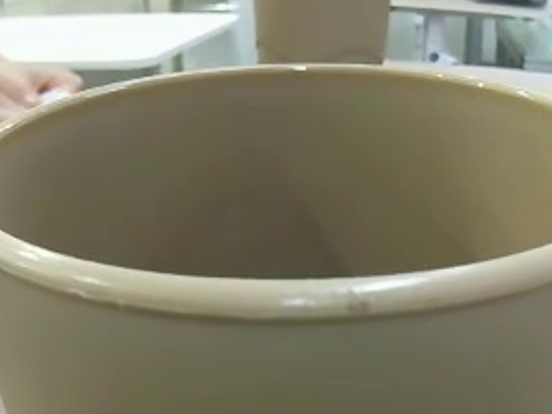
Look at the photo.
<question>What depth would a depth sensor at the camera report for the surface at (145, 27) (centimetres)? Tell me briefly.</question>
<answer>I'd say 147.7 cm.</answer>
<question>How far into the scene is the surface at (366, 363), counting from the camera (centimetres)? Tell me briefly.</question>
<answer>It's about 6.0 cm away.</answer>
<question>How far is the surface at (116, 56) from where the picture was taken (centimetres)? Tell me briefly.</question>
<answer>It's roughly 116.8 cm from the lens.</answer>
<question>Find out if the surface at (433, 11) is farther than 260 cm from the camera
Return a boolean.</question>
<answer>false</answer>
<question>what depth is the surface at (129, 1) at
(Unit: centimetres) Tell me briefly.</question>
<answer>It's 378.1 cm away.</answer>
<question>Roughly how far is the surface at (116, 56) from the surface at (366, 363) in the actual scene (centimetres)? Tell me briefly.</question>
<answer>Looks like 116.6 cm.</answer>
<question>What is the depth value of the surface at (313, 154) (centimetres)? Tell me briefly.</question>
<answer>Approximately 12.3 cm.</answer>
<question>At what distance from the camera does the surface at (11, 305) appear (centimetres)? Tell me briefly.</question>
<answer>6.6 cm, roughly.</answer>
